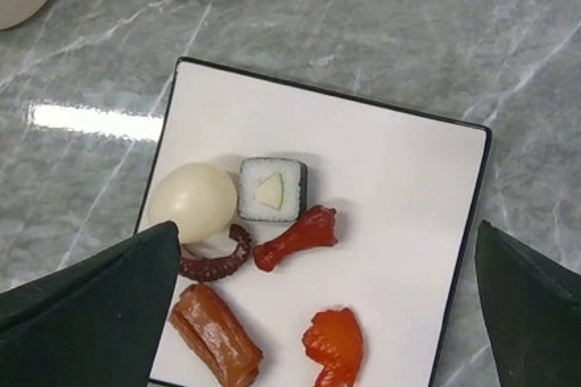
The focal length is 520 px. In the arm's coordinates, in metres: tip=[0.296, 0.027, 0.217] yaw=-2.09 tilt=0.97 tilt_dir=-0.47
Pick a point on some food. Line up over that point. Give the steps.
Food: pixel (216, 340)
Where the gripper would land: (358, 226)
Error right in the picture: about -0.089 m
Error up in the picture: about -0.072 m
Picture right, in the arm's axes = (cos(yaw), sin(yaw)) = (cos(-2.09), sin(-2.09)) = (-0.496, -0.868)
Picture up, in the arm's axes = (-sin(yaw), cos(yaw)) = (0.868, -0.496)
Move = error right * picture right + error up * picture up = -0.089 * (-0.496, -0.868) + (-0.072) * (0.868, -0.496) = (-0.018, 0.113) m
Target = tip + move = (0.296, 0.027) + (-0.018, 0.113) = (0.278, 0.140) m
Distance to move = sqrt((-0.018)^2 + 0.113^2) = 0.114 m
Lined up before the move (within 0.02 m)? 0.114 >= 0.02, so no
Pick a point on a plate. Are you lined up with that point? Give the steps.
Plate: pixel (464, 202)
Where the gripper would land: (358, 226)
Error right in the picture: about 0.070 m
Error up in the picture: about 0.017 m
Picture right, in the arm's axes = (cos(yaw), sin(yaw)) = (cos(-2.09), sin(-2.09)) = (-0.496, -0.868)
Picture up, in the arm's axes = (-sin(yaw), cos(yaw)) = (0.868, -0.496)
Move = error right * picture right + error up * picture up = 0.070 * (-0.496, -0.868) + 0.017 * (0.868, -0.496) = (-0.020, -0.069) m
Target = tip + move = (0.296, 0.027) + (-0.020, -0.069) = (0.276, -0.042) m
Distance to move = sqrt((-0.020)^2 + (-0.069)^2) = 0.072 m
Lined up (within 0.02 m)? 0.072 >= 0.02, so no
